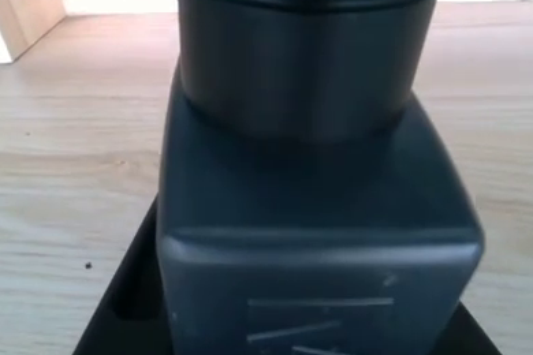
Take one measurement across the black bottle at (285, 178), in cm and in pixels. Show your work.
Real size ≈ 3.9 cm
Endpoints: (161, 178), (458, 178)
Size in the image = 458 - 161 = 297 px
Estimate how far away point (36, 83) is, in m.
0.305
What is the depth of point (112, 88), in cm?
28.9
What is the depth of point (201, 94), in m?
0.064
